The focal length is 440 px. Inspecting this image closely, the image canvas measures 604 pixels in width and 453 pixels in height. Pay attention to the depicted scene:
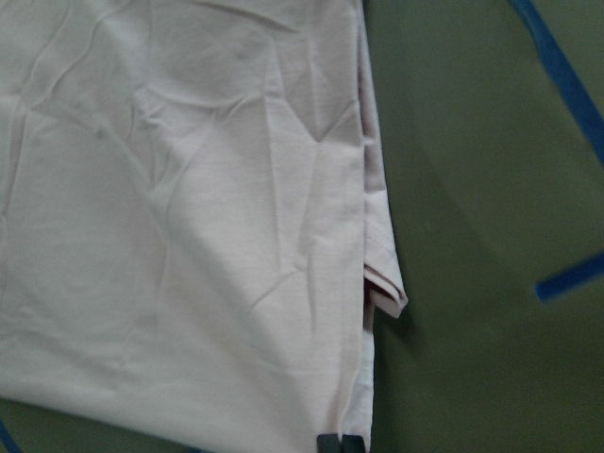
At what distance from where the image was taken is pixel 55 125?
0.830 ft

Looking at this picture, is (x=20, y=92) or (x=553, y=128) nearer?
(x=553, y=128)

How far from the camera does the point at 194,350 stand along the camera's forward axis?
24.8 centimetres

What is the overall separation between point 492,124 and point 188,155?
0.512 ft

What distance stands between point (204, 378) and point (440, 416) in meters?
0.130

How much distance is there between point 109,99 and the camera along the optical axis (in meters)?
0.245

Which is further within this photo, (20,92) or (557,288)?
(20,92)

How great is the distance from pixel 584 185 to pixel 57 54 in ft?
0.937

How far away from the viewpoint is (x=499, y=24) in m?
0.202

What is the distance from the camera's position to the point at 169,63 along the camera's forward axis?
0.774 ft

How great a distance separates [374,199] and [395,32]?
8.1cm

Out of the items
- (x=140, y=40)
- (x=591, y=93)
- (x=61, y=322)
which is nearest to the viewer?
(x=591, y=93)

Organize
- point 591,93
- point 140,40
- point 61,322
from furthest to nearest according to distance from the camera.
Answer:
point 61,322, point 140,40, point 591,93

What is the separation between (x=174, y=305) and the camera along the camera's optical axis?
0.824ft

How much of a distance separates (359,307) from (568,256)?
10.5 centimetres

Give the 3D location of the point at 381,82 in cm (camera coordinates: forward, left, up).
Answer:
(21.6, -3.9, 7.0)

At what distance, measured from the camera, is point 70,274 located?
0.868ft

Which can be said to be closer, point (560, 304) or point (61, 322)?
point (560, 304)

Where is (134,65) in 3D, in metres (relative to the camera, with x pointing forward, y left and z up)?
(0.239, 0.093, 0.088)

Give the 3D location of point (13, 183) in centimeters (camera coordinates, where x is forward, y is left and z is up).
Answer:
(26.3, 17.5, 2.5)

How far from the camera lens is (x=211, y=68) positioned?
23.2cm

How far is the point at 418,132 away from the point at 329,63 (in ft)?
0.184

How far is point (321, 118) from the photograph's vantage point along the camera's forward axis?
0.736ft
